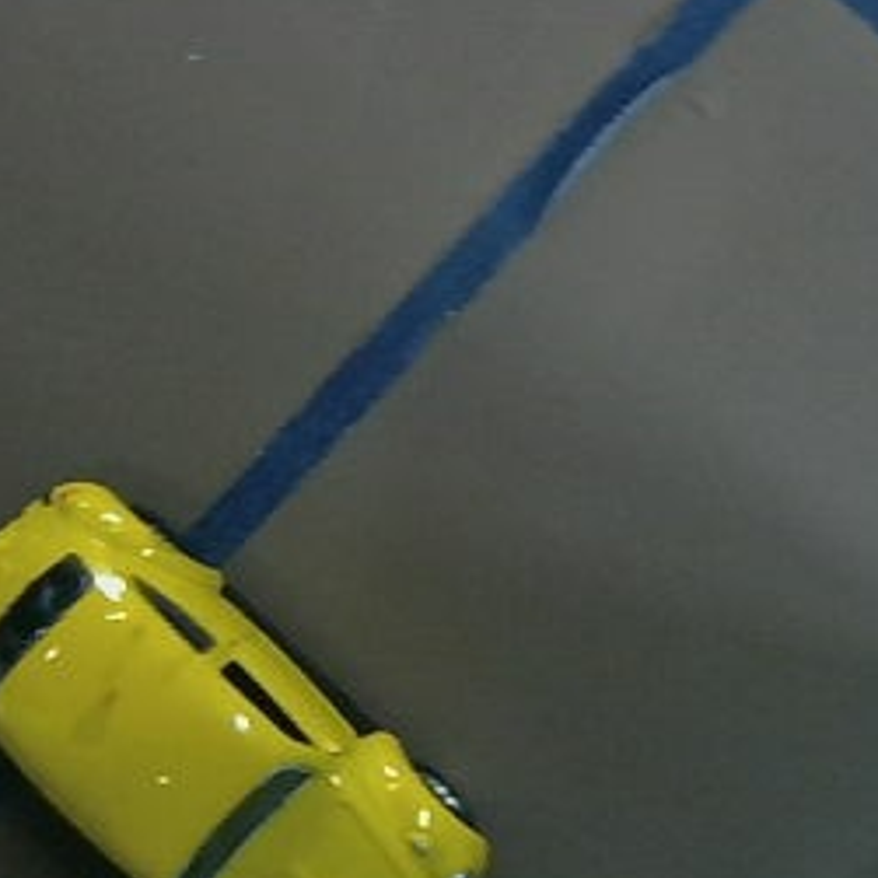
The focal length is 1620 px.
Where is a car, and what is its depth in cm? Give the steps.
Location: (99, 655)
Edges: (106, 848), (293, 658)
Size in pixels = sqrt((293 - 106)^2 + (848 - 658)^2) = 267 px
Real size ≈ 4.4 cm
Distance = focal length * real size / size in pixels = 1620 * 4.4 / 267 = 26.7 cm
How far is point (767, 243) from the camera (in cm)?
30.0
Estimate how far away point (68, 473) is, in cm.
30.4
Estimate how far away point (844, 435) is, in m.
0.298
